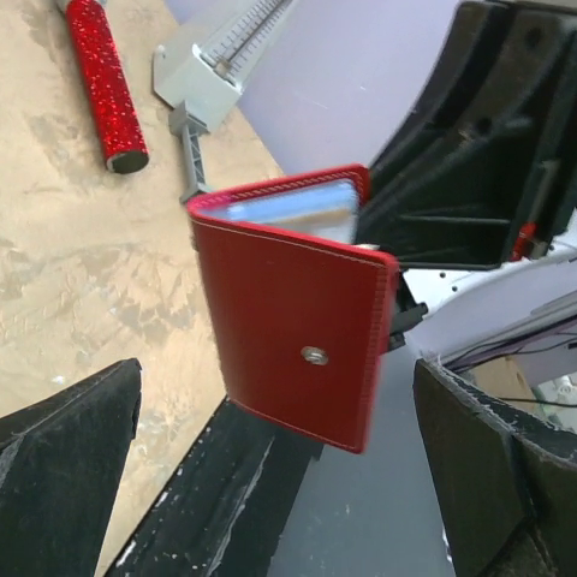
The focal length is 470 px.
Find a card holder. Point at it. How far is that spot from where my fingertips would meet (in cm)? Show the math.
Where the fingertips would meet: at (275, 369), depth ≈ 14.8 cm
Card holder: at (302, 303), depth ≈ 16.7 cm
Ahead = object depth − fingertip depth = 16.7 − 14.8 = 1.9 cm
Right of the fingertips ≈ 0.9 cm
Down from the fingertips ≈ -2.0 cm
Distance = √(ahead² + right² + down²) = √(1.9² + 0.9² + (-2.0)²) = 2.9 cm
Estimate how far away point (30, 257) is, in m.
0.340
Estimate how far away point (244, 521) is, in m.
0.376
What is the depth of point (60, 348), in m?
0.328
